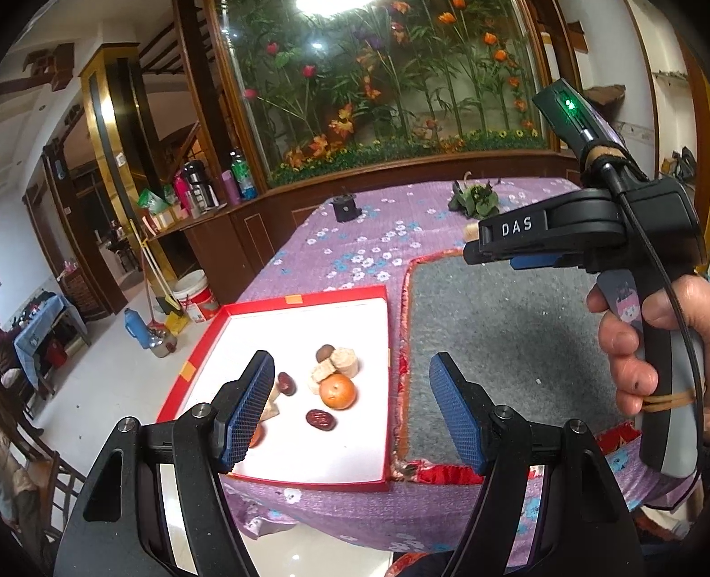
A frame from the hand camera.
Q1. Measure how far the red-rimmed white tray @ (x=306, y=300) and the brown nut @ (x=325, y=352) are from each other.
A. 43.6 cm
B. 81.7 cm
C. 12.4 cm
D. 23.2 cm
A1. C

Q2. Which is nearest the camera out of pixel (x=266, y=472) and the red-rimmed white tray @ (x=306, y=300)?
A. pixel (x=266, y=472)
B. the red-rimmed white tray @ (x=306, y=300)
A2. A

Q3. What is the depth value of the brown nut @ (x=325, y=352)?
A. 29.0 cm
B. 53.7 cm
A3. A

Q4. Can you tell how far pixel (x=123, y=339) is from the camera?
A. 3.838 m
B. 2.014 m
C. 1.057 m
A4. B

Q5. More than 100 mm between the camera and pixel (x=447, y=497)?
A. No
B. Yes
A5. B

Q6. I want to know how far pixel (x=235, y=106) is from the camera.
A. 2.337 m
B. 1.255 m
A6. B

